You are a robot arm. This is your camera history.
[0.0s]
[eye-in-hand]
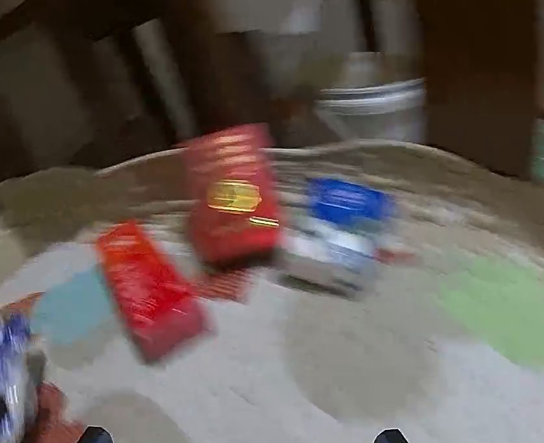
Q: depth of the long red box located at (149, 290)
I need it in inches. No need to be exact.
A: The camera is 9 inches from the long red box located at (149, 290).
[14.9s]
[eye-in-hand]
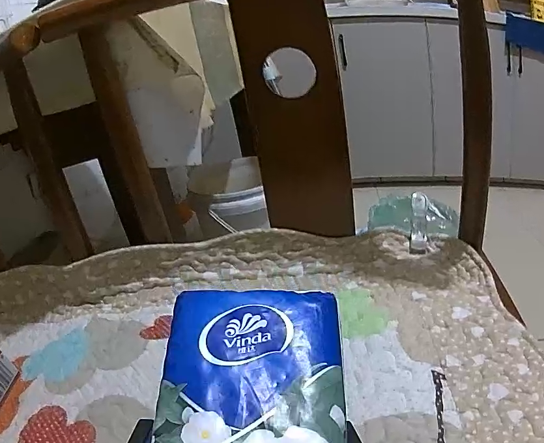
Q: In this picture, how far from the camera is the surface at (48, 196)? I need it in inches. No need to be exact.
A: It's roughly 16 inches from the lens.
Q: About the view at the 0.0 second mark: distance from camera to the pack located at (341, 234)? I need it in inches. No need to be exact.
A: Approximately 9 inches.
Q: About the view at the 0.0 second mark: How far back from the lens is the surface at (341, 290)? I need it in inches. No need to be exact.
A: Estimated at 9 inches.
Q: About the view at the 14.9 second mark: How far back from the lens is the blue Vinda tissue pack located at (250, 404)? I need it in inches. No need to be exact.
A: It's 4 inches away.
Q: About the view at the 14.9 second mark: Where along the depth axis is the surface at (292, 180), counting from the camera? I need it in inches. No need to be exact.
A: 16 inches, roughly.
